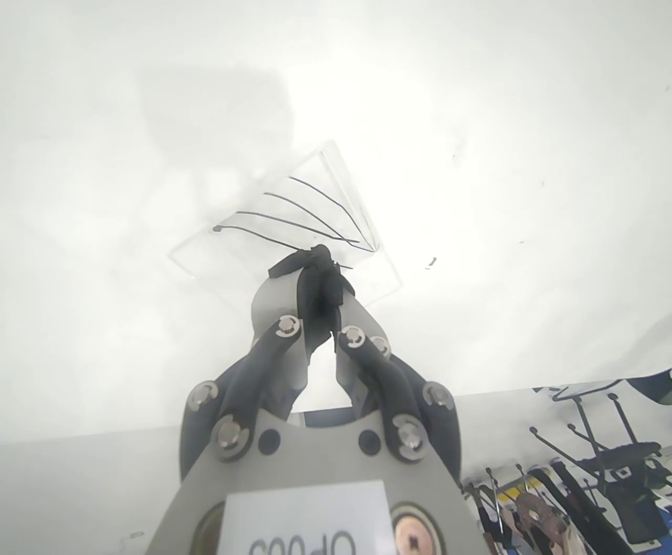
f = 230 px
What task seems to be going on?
The gripper seems to be handling thin dark strands at a clear container on a white surface.
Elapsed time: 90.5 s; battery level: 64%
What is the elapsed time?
The elapsed time is 90.5 s.
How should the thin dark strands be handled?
Pinch gently with the fingertips
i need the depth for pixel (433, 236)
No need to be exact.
0.18 metres.
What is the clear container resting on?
The clear container is on a white surface.
